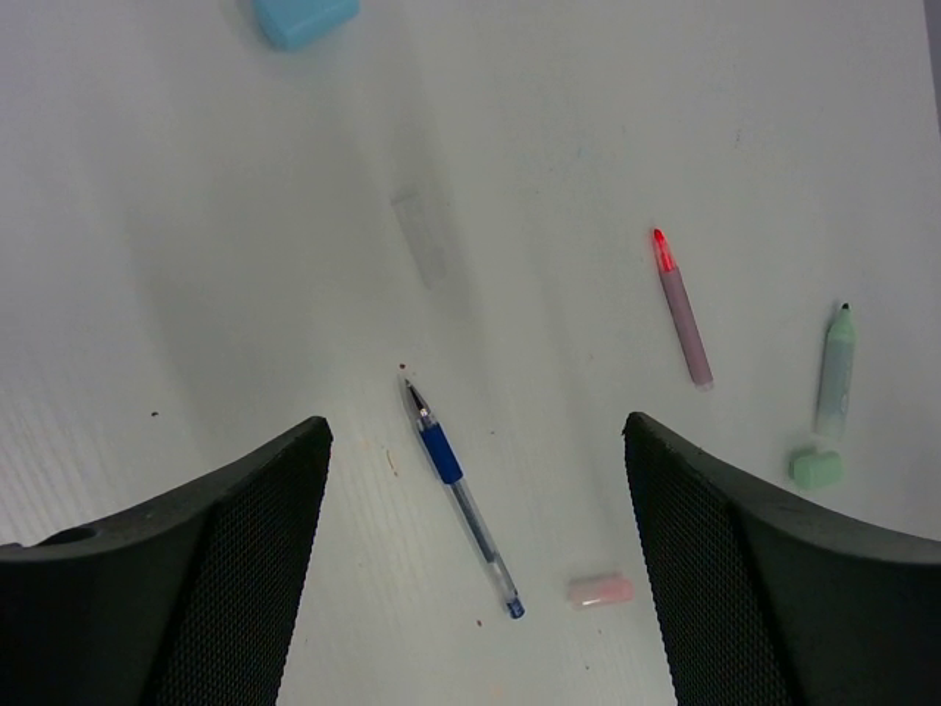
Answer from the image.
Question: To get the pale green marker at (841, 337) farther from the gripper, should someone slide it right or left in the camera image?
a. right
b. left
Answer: a

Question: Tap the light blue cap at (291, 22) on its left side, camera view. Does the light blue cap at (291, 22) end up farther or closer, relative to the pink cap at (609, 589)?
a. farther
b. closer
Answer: b

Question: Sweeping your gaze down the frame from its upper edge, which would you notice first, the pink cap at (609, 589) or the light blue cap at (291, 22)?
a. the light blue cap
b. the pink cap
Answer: a

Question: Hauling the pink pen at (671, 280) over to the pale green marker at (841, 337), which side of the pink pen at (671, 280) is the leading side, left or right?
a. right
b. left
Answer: a

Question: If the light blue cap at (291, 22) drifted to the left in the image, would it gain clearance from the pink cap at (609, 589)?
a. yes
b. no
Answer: a

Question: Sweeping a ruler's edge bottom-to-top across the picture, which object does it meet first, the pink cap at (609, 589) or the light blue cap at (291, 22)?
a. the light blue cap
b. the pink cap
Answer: b

